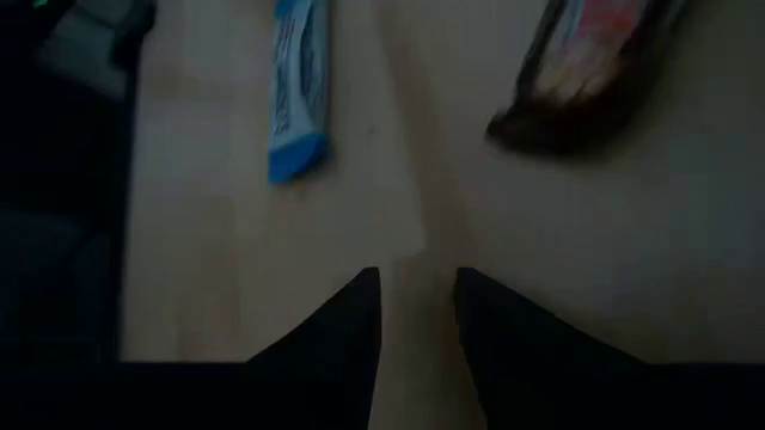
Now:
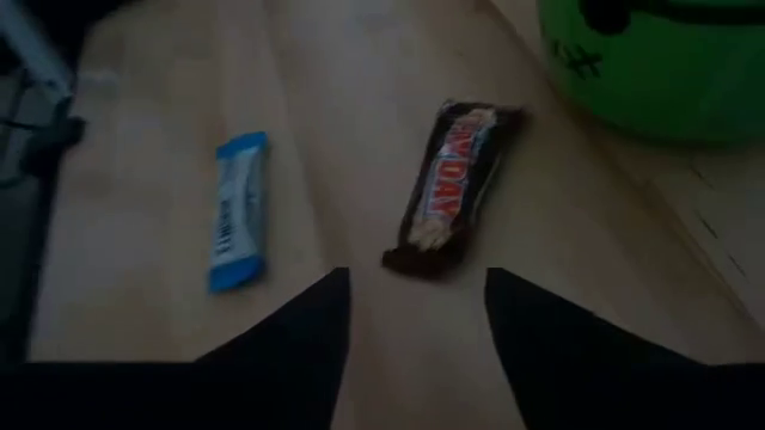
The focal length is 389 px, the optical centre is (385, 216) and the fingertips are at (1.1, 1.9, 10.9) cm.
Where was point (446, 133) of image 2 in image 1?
out of view
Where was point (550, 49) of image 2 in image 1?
out of view
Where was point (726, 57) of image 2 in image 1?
out of view
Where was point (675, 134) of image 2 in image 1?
out of view
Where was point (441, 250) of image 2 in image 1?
[598, 98]
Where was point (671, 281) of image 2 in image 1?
out of view
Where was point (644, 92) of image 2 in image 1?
out of view
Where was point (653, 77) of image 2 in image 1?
out of view
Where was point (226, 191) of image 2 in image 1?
[282, 54]
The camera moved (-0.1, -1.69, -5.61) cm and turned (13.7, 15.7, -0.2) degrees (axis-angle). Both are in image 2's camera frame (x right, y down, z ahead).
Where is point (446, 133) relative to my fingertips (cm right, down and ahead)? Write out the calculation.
Match in image 1: out of view, so can't triangulate
Depth by eye ~ 18.3 cm
Right of the camera = (x - centre x) * depth / focal length = (446 - 385) * 18.3 / 389 = 2.9 cm
Down from the camera = (y - centre y) * depth / focal length = (133 - 216) * 18.3 / 389 = -3.9 cm
Offset = (right, down, depth) - fingertips = (2.9, -3.9, 18.3) - (1.1, 1.9, 10.9) = (1.8, -5.8, 7.4) cm
Between the fingers? no
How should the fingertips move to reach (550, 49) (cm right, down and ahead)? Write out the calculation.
Match in image 1: out of view, so can't triangulate
Depth by eye ~ 16.0 cm
Right of the camera ~ 6.9 cm
Down from the camera ~ -7.0 cm
Offset = (right, down, depth) - fingertips = (6.9, -7.0, 16.0) - (1.1, 1.9, 10.9) = (5.8, -8.9, 5.1) cm
Between the fingers? no
